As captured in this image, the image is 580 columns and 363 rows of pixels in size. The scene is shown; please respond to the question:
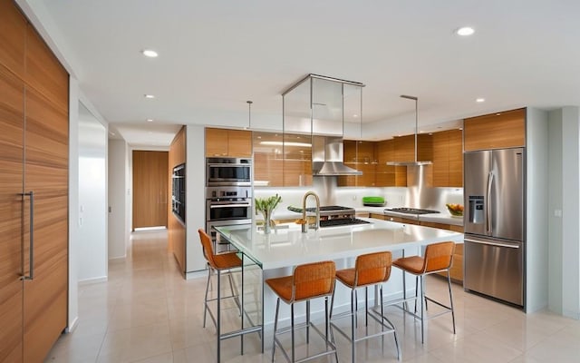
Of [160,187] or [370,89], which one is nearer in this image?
[370,89]

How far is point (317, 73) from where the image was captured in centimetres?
289

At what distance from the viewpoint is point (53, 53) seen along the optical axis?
2.36 metres

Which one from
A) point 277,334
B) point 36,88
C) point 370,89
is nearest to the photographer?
point 36,88

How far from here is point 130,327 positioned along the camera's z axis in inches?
125

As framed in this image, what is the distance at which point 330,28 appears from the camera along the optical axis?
79.8 inches

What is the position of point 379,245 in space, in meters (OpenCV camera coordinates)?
(0.79, 0.57, 2.72)

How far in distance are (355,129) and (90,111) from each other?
4216mm

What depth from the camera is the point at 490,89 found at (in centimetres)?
321

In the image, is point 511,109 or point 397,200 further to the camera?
point 397,200

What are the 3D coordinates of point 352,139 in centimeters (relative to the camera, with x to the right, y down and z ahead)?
(125, -84, 611)

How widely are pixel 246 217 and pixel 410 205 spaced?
3.29m

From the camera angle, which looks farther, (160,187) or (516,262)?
(160,187)

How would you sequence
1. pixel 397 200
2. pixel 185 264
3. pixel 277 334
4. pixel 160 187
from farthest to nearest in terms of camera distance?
1. pixel 160 187
2. pixel 397 200
3. pixel 185 264
4. pixel 277 334

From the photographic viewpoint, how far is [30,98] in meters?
2.04

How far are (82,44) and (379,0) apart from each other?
2.14 metres

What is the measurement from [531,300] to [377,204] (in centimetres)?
326

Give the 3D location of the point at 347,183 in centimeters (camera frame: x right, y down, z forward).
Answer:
(116, 5, 622)

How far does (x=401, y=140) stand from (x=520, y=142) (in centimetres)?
228

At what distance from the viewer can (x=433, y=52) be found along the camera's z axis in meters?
2.37

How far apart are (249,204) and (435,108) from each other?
3081 mm

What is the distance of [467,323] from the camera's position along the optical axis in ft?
10.9

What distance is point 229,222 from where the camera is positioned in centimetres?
492
